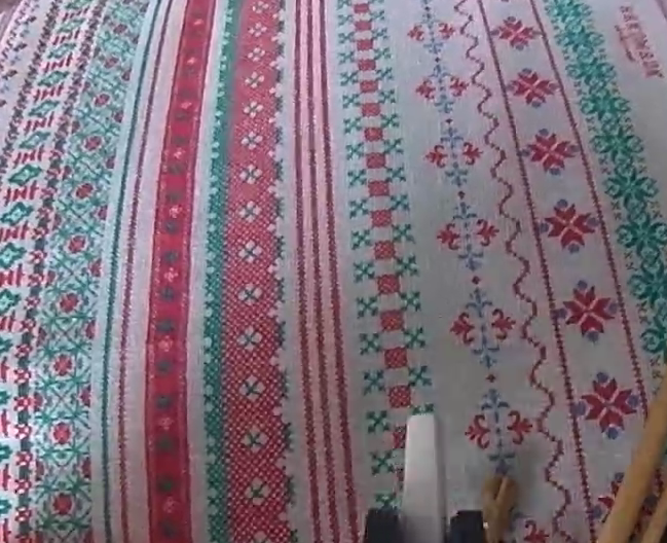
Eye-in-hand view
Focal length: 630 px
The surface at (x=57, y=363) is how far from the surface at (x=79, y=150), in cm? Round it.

About 9 cm, straight-line.

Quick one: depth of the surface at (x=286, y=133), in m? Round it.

Close to 0.22 m.

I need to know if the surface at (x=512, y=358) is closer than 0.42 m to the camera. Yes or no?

Yes

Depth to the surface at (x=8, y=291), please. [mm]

I'd estimate 212 mm.

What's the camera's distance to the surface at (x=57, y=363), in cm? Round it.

That's 20 cm.

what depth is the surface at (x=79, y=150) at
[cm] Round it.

Around 24 cm.

